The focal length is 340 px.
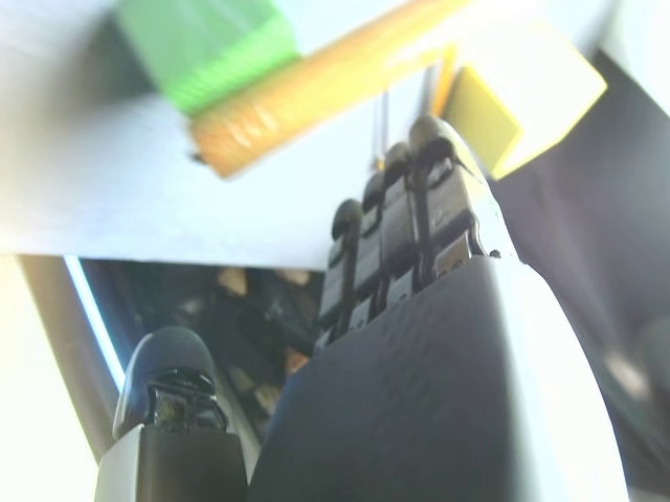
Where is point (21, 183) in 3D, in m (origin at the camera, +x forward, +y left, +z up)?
(0.185, 0.185, 0.046)

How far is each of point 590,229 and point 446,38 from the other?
2.171 ft

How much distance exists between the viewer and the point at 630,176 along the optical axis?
61.2cm

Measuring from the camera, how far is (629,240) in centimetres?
63.3

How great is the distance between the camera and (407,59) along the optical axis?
149mm

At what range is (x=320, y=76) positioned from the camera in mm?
141

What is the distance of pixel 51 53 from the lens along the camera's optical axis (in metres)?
0.145

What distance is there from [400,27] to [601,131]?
2.167ft

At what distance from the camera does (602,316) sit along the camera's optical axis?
2.216 ft

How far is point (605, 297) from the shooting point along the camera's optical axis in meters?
0.669

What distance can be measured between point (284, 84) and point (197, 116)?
0.037 metres

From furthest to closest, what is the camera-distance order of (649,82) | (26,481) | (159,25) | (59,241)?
(649,82), (26,481), (59,241), (159,25)

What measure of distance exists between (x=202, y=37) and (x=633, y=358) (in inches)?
32.93

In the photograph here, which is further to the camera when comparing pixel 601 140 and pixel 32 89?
pixel 601 140

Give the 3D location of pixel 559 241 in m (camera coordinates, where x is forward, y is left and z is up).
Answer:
(0.707, -0.412, 0.053)

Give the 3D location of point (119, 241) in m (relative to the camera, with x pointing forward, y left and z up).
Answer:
(0.269, 0.187, 0.020)

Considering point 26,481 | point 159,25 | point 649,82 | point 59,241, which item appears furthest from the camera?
point 649,82

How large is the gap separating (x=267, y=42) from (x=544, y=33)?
34.5 centimetres

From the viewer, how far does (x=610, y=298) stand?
0.664m

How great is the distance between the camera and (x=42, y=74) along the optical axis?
15.0 cm

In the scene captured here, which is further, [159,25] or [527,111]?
[527,111]

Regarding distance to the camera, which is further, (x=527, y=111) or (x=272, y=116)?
(x=527, y=111)

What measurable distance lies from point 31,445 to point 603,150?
3.039ft
